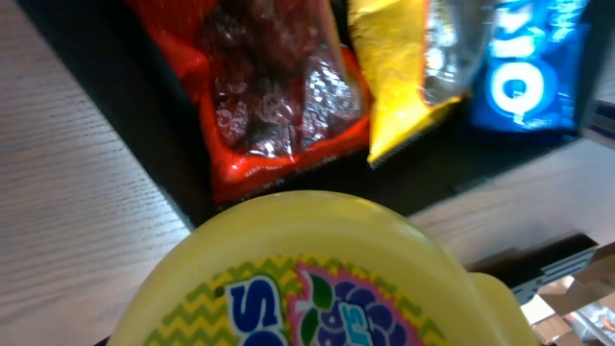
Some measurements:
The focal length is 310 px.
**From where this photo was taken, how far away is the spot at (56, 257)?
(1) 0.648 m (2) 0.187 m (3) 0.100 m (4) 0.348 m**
2

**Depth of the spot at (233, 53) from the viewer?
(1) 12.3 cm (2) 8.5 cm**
1

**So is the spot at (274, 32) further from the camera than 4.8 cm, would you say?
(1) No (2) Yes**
2

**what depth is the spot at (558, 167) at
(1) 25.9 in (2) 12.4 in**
2

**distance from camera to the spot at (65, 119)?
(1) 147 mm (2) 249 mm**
1

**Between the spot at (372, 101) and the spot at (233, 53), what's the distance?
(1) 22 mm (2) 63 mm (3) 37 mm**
2

